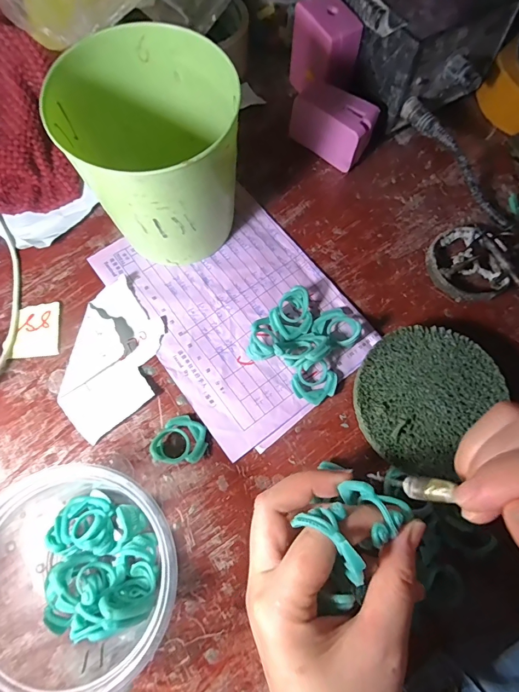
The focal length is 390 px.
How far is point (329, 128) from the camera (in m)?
0.324
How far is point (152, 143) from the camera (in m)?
0.229
